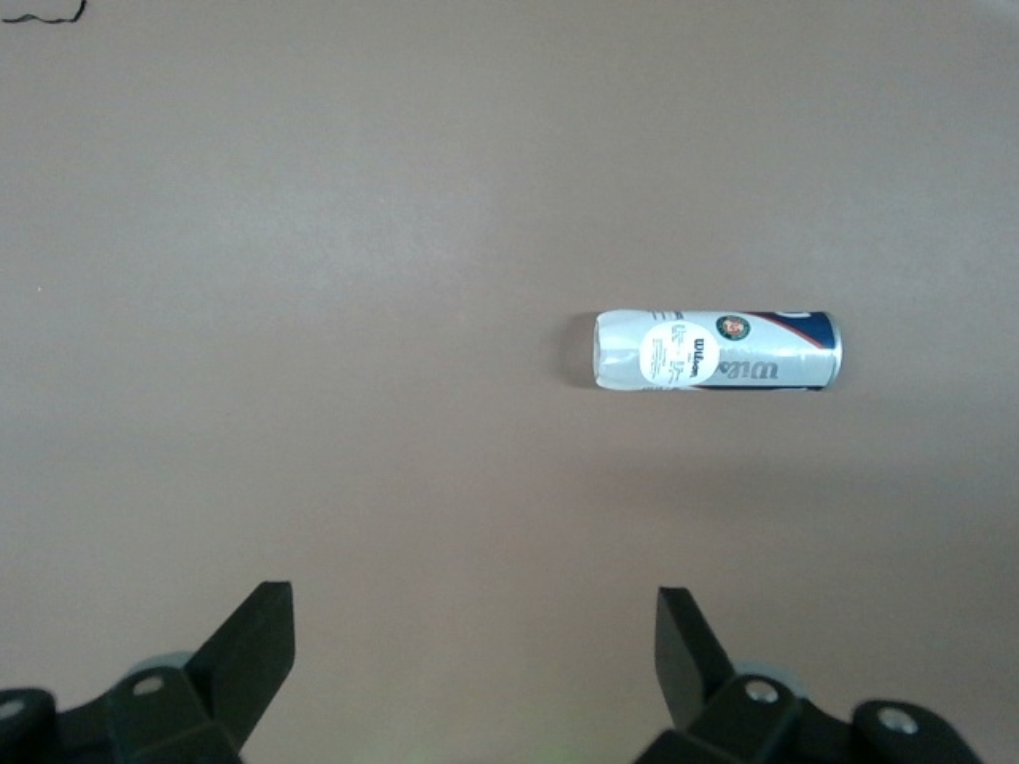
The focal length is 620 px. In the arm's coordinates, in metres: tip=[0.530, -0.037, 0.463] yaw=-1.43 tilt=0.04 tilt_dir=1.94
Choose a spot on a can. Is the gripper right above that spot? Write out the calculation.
Can: pixel (645, 349)
Spot straight below the gripper: (523, 405)
Error right in the picture ~ 0.110 m
Error up in the picture ~ 0.058 m
Picture right, in the arm's axes = (cos(yaw), sin(yaw)) = (cos(-1.43), sin(-1.43)) = (0.140, -0.990)
Picture up, in the arm's axes = (-sin(yaw), cos(yaw)) = (0.990, 0.140)
Move = error right * picture right + error up * picture up = 0.110 * (0.140, -0.990) + 0.058 * (0.990, 0.140) = (0.073, -0.101) m
New position = tip + move = (0.530, -0.037) + (0.073, -0.101) = (0.603, -0.138) m
Length of the move = sqrt(0.073**2 + (-0.101)**2) = 0.125 m
Lined up (within 0.02 m)? 0.125 >= 0.02, so no
